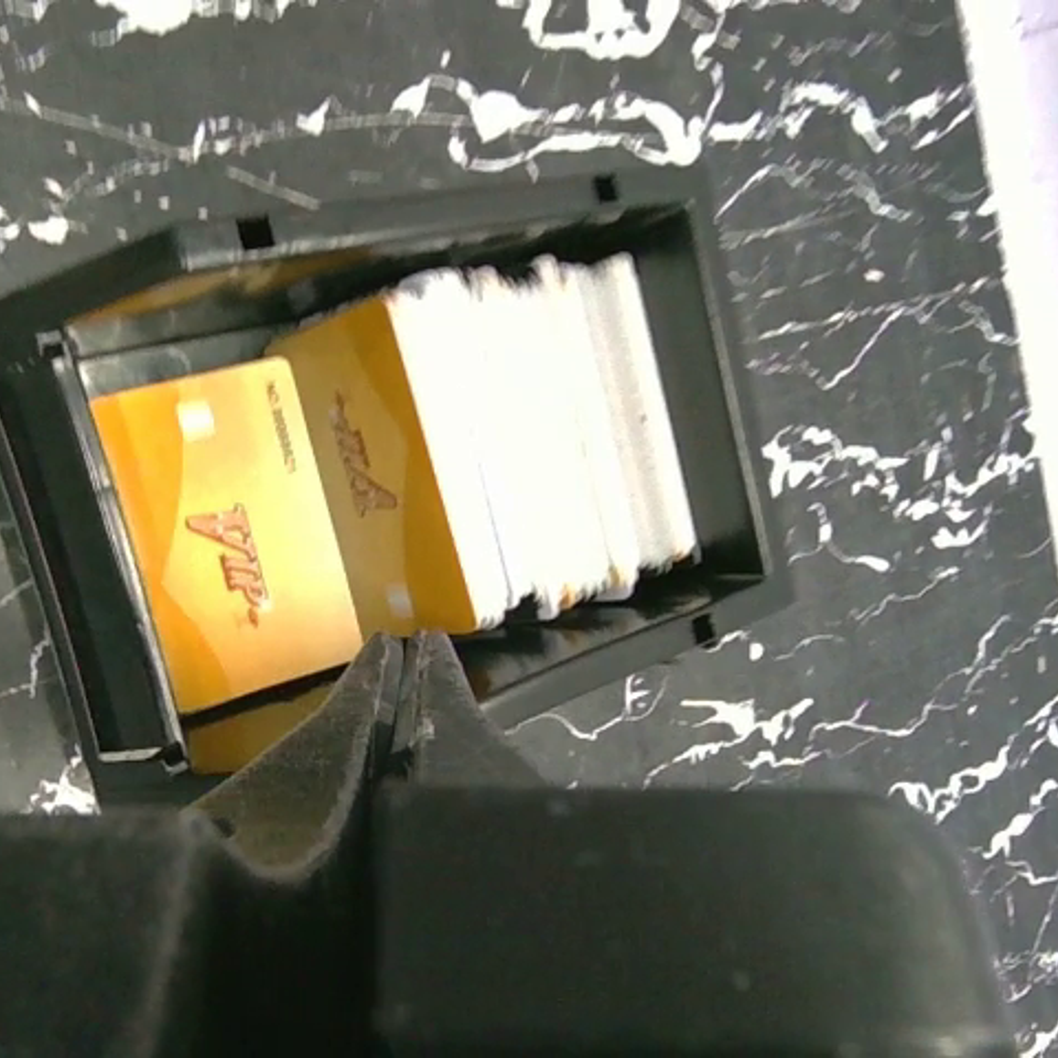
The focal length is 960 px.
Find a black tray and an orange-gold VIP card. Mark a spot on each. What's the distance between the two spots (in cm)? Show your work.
Black tray: at (175, 296), depth: about 20.0 cm
Orange-gold VIP card: at (208, 450), depth: about 25.2 cm
Difference across the image: about 2.8 cm
Depth difference = 25.2 - 20.0 = 5.2 cm
Distance = sqrt(difference across the image^2 + depth difference^2) = sqrt(2.8^2 + 5.2^2) = 5.9 cm
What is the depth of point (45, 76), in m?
0.245
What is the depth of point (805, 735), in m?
0.370
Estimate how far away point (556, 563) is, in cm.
25.1
